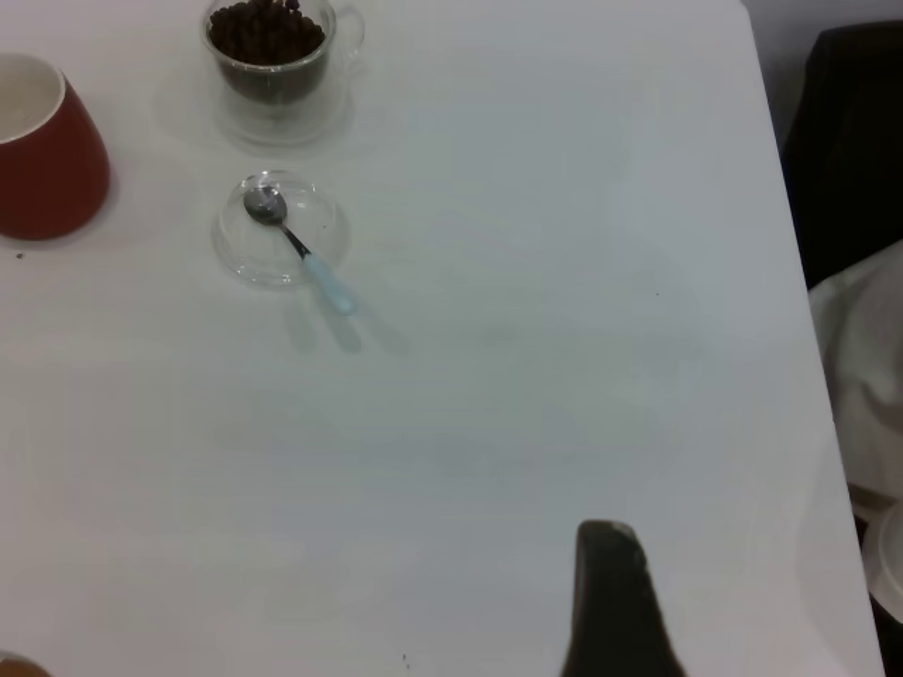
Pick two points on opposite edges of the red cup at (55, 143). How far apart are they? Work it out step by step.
Actual size ≈ 10.3 cm
Edge pixels: (55, 66), (55, 237)
Apparent size = 237 − 66 = 171 px
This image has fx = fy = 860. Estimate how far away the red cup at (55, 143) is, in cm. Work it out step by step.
Distance from the camera = focal length × actual size / apparent size = 860 × 10.3 / 171 = 51.8 cm
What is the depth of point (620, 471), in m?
0.502
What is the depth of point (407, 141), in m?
0.628
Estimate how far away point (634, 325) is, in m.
0.556
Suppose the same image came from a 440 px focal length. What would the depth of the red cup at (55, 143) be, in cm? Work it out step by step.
Distance from the camera = focal length × actual size / apparent size = 440 × 10.3 / 171 = 26.5 cm
